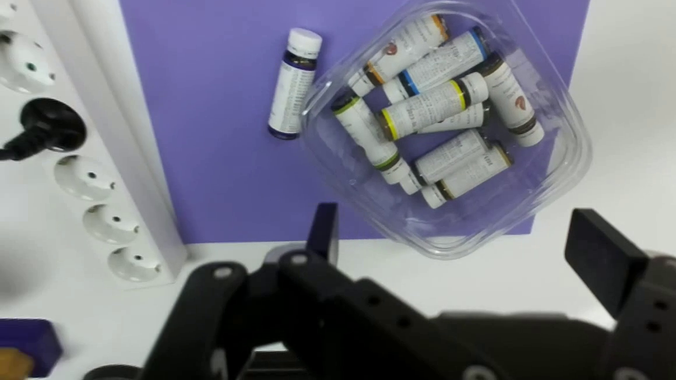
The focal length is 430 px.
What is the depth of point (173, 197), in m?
0.365
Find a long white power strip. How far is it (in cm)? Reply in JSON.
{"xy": [100, 148], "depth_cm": 29.7}
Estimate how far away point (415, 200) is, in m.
0.387
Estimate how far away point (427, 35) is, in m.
0.291
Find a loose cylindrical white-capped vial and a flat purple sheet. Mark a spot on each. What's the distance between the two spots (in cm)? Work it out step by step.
Loose cylindrical white-capped vial: pixel (292, 91), depth ~ 29.8 cm
Flat purple sheet: pixel (210, 152), depth ~ 34.6 cm
Offset in the image plane ~ 8.6 cm
Depth offset = 34.6 - 29.8 = 4.8 cm
Straight-line distance = sqrt(offset in the image plane**2 + depth offset**2) = sqrt(8.6**2 + 4.8**2) = 9.8 cm
